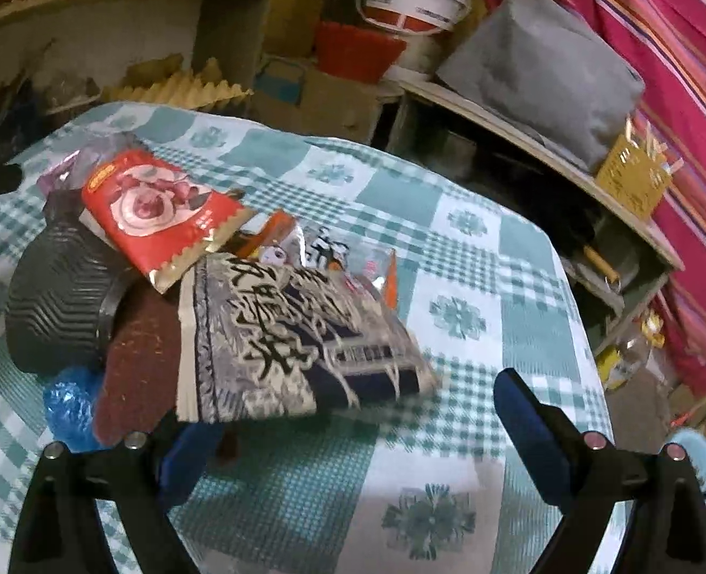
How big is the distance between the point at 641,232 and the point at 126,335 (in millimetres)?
803

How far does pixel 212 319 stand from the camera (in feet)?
0.38

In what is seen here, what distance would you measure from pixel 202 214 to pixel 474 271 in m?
0.24

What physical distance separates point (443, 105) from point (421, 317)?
0.57 metres

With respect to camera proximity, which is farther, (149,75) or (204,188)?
(149,75)

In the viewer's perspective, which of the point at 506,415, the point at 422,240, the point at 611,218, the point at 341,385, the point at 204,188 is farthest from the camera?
the point at 611,218

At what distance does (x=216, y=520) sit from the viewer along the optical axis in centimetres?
11.3

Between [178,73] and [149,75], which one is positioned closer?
[149,75]

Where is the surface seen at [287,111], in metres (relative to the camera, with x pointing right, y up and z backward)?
(-0.156, 0.404, -0.684)

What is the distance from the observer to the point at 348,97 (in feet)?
1.95

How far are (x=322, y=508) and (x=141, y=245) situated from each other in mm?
155

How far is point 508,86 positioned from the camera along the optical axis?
24.93 inches

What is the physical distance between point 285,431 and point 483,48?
0.93m

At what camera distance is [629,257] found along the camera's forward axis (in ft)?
1.97

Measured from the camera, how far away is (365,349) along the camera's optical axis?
0.14 meters

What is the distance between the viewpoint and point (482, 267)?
11.96 inches

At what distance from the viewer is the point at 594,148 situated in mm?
551

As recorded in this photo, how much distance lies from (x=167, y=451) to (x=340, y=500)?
0.10 meters

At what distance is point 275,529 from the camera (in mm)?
118

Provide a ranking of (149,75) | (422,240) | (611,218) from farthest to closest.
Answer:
(611,218)
(149,75)
(422,240)

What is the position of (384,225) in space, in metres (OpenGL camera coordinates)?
(0.030, 0.058, -0.310)

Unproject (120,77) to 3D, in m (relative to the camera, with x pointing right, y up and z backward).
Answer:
(-0.593, 0.517, -0.553)

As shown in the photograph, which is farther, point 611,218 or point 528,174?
point 528,174
